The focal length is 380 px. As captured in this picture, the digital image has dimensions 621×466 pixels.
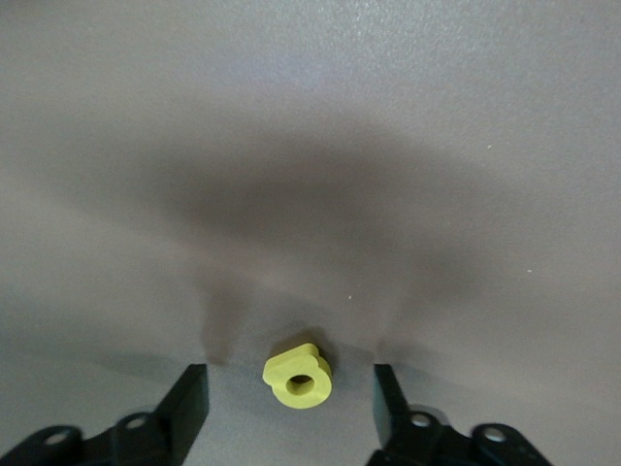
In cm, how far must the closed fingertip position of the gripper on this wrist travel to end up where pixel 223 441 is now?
4.5

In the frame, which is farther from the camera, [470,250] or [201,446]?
[201,446]

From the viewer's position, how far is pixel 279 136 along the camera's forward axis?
121 millimetres

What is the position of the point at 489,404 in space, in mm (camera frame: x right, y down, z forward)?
(75, 71, 159)

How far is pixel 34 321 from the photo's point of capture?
0.151 m

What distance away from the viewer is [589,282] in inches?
5.37

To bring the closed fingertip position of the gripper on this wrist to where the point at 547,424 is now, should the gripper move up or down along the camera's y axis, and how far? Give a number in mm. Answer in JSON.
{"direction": "down", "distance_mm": 19}

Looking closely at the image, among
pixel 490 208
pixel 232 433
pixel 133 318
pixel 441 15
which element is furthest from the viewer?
pixel 232 433

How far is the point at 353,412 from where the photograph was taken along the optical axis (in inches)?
6.41

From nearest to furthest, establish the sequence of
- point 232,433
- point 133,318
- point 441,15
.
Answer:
point 441,15, point 133,318, point 232,433

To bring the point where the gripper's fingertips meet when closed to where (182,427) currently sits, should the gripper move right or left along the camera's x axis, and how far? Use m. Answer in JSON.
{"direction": "left", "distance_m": 0.034}

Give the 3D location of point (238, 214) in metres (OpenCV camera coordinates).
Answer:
(-0.026, -0.008, 0.131)

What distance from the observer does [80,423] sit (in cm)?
17.1

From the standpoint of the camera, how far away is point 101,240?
0.449 feet

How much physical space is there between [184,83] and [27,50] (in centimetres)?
4.8

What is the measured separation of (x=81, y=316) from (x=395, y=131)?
0.139m

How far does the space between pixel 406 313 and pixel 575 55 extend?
3.88 inches

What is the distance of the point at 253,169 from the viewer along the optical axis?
12.5 cm

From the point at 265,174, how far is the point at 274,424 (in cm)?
11.3

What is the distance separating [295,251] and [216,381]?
0.228 ft

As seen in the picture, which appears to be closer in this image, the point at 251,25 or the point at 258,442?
the point at 251,25

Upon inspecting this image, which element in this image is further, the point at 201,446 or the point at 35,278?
the point at 201,446

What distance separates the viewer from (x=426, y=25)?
0.356 feet

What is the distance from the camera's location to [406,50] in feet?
0.364

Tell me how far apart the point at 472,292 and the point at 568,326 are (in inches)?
1.64

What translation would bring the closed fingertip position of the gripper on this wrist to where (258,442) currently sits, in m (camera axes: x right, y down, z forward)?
(-0.015, 0.032, 0.007)

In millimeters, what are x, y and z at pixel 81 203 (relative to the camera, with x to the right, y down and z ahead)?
(-82, -12, 132)
